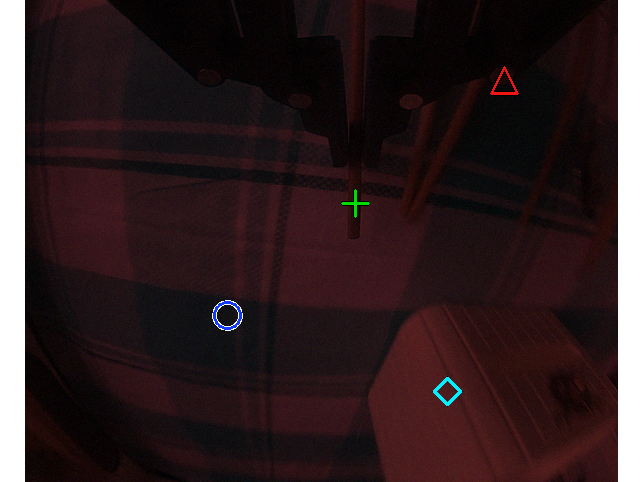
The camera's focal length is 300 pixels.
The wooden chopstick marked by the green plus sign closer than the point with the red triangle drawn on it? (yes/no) No
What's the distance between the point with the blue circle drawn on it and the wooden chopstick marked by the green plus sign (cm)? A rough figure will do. 11
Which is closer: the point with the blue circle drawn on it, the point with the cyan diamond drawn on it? point with the cyan diamond drawn on it
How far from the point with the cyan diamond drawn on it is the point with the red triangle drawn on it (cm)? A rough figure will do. 14
